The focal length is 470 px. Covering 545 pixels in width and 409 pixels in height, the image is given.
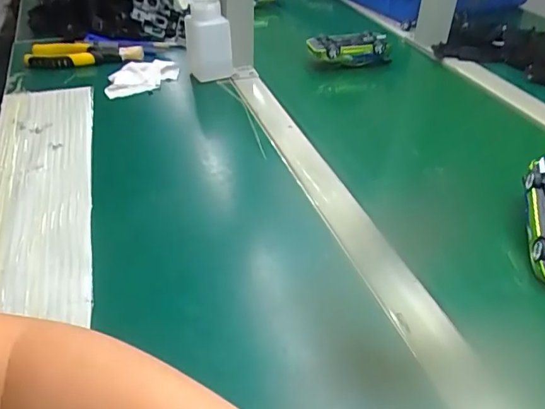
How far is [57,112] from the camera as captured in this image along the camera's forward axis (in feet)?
2.049

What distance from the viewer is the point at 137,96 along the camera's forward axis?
66.1cm

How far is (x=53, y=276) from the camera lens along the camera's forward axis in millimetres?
392

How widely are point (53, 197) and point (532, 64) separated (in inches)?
26.16

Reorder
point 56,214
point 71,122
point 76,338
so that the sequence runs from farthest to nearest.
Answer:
1. point 71,122
2. point 56,214
3. point 76,338

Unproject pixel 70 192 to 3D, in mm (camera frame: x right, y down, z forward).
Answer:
(-200, -12, 470)

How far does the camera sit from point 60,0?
84.6 centimetres

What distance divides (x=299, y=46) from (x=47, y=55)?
574 millimetres

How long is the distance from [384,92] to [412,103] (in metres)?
0.059

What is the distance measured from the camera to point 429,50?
776 mm

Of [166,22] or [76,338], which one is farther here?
[166,22]

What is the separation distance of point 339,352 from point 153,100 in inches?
16.20

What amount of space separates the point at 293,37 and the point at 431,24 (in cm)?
35.5

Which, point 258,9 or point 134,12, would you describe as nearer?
point 134,12

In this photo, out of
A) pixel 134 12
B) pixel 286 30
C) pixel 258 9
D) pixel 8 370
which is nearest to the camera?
pixel 8 370

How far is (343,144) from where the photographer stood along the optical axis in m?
1.019

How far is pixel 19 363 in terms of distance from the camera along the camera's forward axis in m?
0.241

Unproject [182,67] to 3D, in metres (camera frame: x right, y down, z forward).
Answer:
(-0.138, -0.210, 0.731)

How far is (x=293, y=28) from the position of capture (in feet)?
3.408

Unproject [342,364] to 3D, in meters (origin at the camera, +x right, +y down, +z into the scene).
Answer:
(0.076, 0.174, 0.516)

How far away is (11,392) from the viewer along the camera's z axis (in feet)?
0.767

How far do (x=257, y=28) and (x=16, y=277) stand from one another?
0.754 metres

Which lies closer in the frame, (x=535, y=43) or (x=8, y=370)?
(x=8, y=370)
